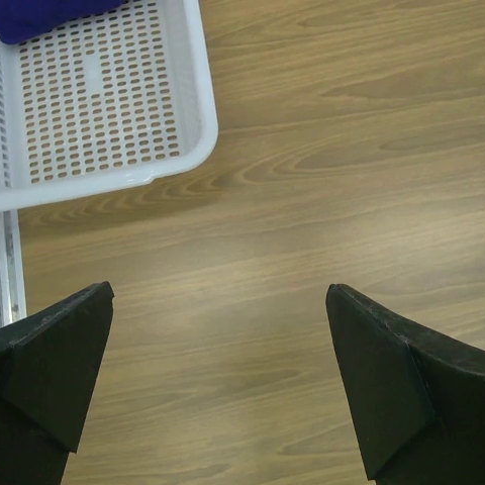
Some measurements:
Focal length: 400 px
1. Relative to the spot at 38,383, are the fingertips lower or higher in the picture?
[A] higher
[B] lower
[A]
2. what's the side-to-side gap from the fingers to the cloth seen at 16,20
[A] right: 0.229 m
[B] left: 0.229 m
[B]
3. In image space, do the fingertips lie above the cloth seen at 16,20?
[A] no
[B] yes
[A]
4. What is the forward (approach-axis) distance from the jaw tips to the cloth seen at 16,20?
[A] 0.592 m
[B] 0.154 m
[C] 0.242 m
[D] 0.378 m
[D]
